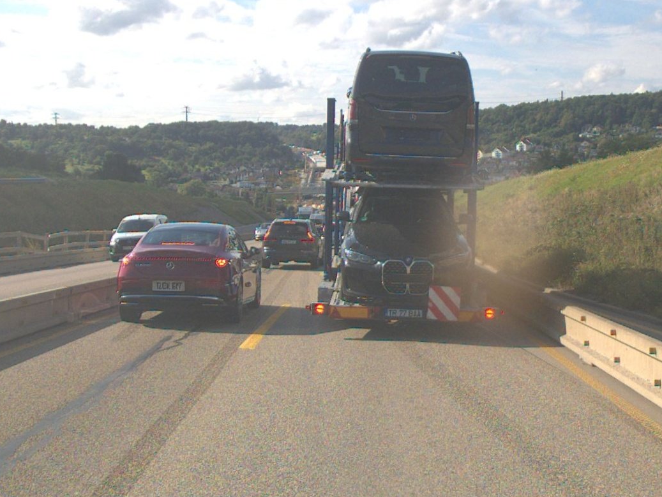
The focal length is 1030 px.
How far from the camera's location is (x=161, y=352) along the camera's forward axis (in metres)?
12.1

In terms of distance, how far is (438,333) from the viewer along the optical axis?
1398 cm

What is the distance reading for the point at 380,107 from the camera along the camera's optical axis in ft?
46.3

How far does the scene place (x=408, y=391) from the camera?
9.51 metres

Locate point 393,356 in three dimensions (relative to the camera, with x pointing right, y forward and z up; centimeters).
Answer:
(74, 1218, -121)

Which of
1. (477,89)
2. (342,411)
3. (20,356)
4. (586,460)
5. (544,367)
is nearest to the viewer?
(586,460)

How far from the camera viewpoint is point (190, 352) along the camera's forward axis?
39.8 feet

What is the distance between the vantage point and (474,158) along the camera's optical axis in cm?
1694

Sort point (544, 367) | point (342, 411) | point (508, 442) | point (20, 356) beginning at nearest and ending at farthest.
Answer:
1. point (508, 442)
2. point (342, 411)
3. point (544, 367)
4. point (20, 356)

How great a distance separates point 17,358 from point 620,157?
6512 cm

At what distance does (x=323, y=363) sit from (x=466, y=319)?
2984 mm

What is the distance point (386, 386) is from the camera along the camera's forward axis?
976cm

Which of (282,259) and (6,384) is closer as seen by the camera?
(6,384)

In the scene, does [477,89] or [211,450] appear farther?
[477,89]

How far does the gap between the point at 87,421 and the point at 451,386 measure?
3.50m

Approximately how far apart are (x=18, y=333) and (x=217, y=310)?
2781mm

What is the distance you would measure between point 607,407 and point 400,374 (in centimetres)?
242

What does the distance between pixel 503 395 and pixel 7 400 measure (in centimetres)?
430

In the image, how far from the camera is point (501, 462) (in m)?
6.70

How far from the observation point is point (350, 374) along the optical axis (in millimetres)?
10538

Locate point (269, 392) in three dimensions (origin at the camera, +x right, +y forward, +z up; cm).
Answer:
(-56, 953, -126)

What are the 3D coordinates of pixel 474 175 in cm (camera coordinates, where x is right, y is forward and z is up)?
(210, 1492, 101)

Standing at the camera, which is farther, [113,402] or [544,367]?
[544,367]
